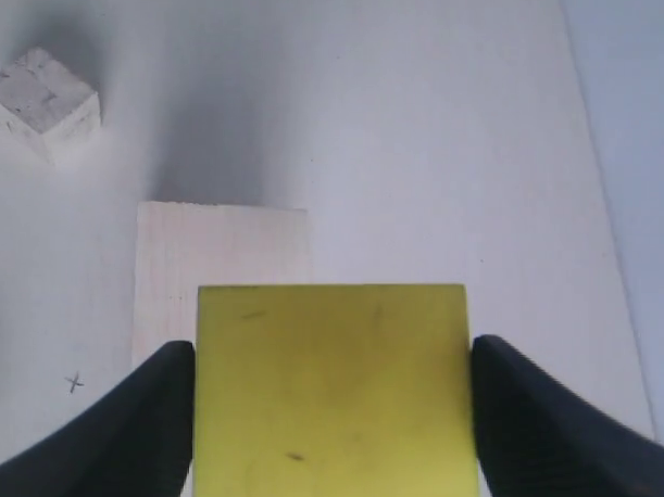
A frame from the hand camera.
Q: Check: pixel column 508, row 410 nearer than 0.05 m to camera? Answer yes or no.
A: no
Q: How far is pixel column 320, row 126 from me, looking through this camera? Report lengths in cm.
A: 37.9 cm
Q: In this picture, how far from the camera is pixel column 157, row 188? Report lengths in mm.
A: 327 mm
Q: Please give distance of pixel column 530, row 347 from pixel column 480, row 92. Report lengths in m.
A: 0.207 m
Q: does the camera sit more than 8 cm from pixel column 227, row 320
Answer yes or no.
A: yes
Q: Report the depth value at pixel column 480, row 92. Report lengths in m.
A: 0.440 m
